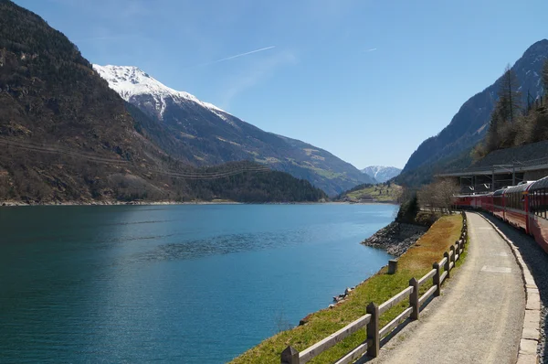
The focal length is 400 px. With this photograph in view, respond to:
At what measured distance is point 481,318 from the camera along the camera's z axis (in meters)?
16.2

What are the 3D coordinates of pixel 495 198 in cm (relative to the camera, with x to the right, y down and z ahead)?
(3788, 273, 6838)

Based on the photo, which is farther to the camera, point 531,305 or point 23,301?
point 23,301

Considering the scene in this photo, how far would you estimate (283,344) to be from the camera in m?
18.1

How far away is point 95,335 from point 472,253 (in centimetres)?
3039

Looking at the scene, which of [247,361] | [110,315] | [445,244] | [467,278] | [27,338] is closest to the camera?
[247,361]

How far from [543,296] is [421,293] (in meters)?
5.49

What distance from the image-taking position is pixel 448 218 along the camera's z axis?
238 feet

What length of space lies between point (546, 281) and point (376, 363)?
594 inches

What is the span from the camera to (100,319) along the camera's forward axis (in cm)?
3366

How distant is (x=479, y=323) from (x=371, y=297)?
879cm

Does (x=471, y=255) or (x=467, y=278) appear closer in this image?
(x=467, y=278)

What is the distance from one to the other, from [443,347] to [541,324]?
4.50 meters

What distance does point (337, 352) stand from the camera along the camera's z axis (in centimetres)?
1520

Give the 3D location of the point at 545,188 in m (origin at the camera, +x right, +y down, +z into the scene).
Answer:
(20.78, 0.52, 30.58)

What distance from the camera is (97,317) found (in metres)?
34.2

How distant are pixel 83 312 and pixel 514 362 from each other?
34.6 m

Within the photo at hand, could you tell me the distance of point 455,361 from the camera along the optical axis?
12141 millimetres

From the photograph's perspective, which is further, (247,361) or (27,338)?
(27,338)

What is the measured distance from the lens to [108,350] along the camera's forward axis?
88.5 feet

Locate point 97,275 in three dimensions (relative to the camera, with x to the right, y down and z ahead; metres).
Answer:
(-23.03, 12.20, 52.09)

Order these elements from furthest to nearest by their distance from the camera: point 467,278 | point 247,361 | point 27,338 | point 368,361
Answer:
point 27,338 → point 467,278 → point 247,361 → point 368,361

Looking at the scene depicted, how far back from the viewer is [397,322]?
596 inches
